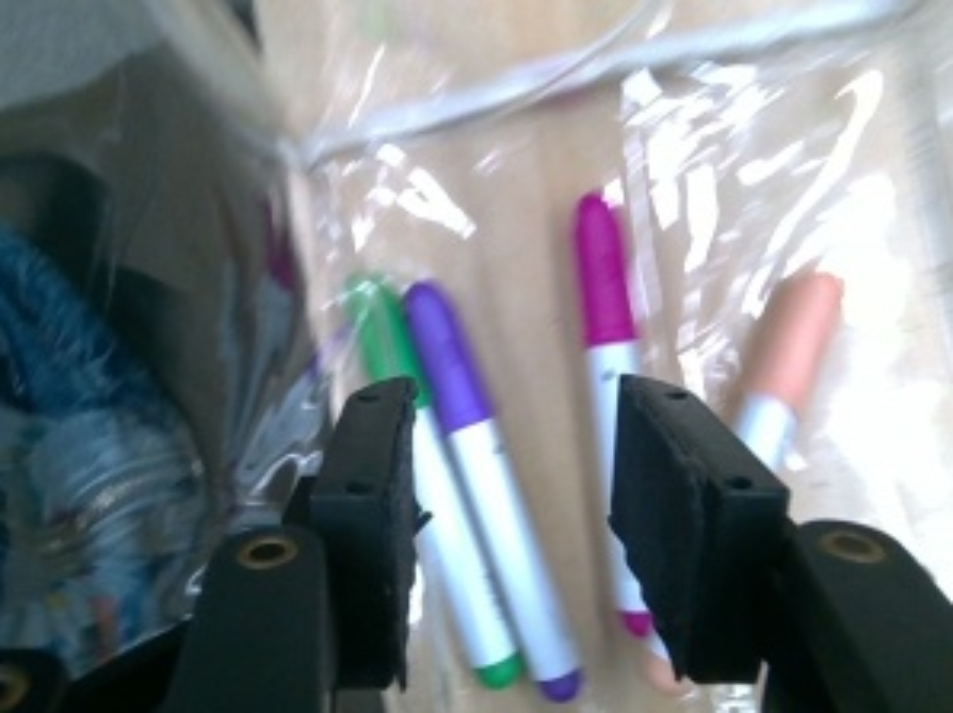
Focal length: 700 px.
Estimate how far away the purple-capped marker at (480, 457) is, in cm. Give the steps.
Actual size ≈ 13.5 cm
Edges: (419, 283), (566, 699)
Size in pixels = √((566 - 419)² + (699 - 283)²) = 441 px
Distance = focal length · actual size / size in pixels = 700 · 13.5 / 441 = 21.4 cm
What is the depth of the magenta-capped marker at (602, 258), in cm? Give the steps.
Actual size ≈ 4.4 cm
Edges: (598, 198), (609, 342)
Size in pixels = √((609 - 598)² + (342 - 198)²) = 144 px
Distance = focal length · actual size / size in pixels = 700 · 4.4 / 144 = 21.4 cm
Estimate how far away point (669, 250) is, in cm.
22.2
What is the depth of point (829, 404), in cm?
21.8
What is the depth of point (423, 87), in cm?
22.7
